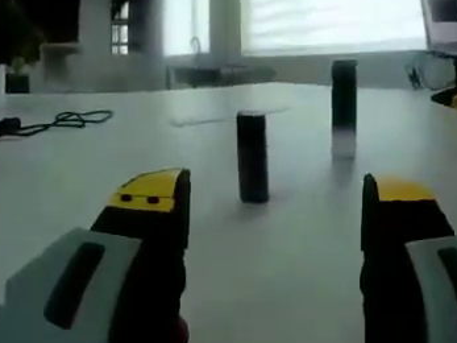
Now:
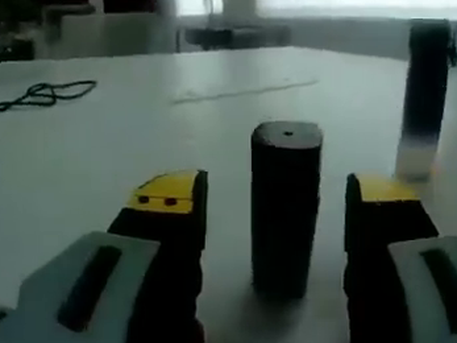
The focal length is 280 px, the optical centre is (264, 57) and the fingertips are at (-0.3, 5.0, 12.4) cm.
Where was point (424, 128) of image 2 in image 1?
[344, 127]
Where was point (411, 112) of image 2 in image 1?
[335, 118]
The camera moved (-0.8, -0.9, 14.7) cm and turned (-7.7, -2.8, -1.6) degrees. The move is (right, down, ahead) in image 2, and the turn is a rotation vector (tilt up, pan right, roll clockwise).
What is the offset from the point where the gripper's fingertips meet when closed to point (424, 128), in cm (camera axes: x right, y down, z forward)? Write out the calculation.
Match in image 1: (344, 127)
Lens distortion: too large to triangulate
Depth by eye ~ 18.2 cm
Right of the camera ~ 12.1 cm
Down from the camera ~ 5.4 cm
Offset = (right, down, depth) - fingertips = (12.1, 5.4, 18.2) - (-0.3, 5.0, 12.4) = (12.4, 0.4, 5.8) cm
Would the fingertips close on that exact spot? no
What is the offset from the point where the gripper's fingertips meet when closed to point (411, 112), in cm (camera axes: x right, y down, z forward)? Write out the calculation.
Match in image 1: (335, 118)
Lens distortion: too large to triangulate
Depth by eye ~ 18.5 cm
Right of the camera ~ 11.0 cm
Down from the camera ~ 4.1 cm
Offset = (right, down, depth) - fingertips = (11.0, 4.1, 18.5) - (-0.3, 5.0, 12.4) = (11.3, -0.9, 6.1) cm
Would the fingertips close on that exact spot? no
